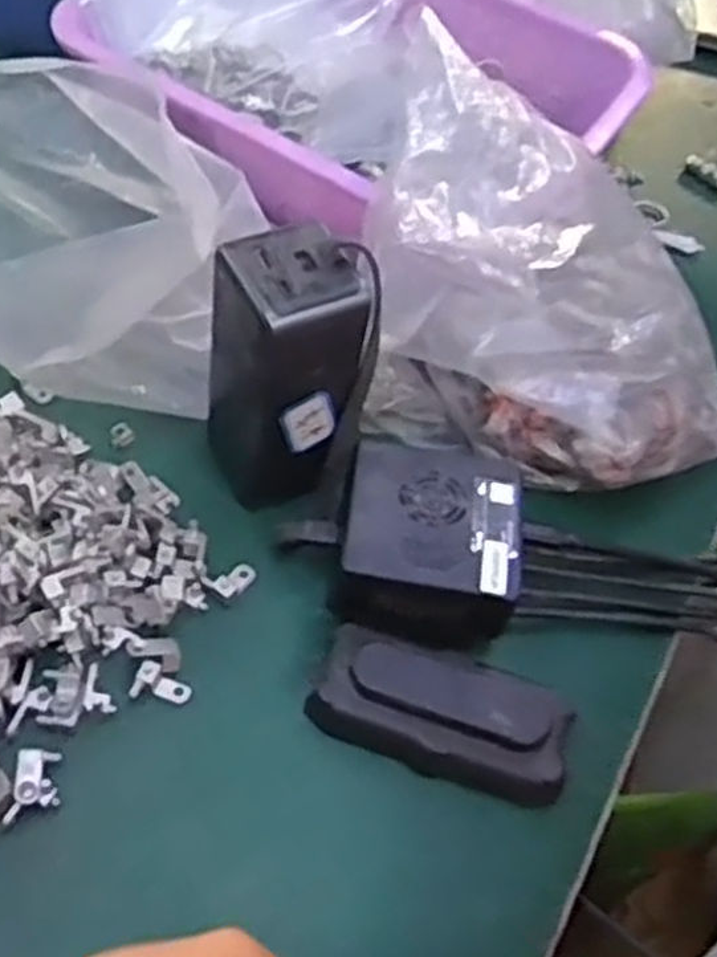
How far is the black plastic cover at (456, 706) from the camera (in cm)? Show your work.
Endpoints: (311, 689), (565, 774)
True span ≈ 11.4 cm
Span in the image = sqrt((565 - 311)^2 + (774 - 689)^2) = 268 px
Focal length ≈ 1010 px
Distance = focal length * true span / span in the image = 1010 * 11.4 / 268 = 43.0 cm
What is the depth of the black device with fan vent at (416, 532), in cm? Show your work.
Endpoints: (432, 449), (432, 647)
True span ≈ 8.9 cm
Span in the image = 647 - 449 = 198 px
Distance = focal length * true span / span in the image = 1010 * 8.9 / 198 = 45.4 cm
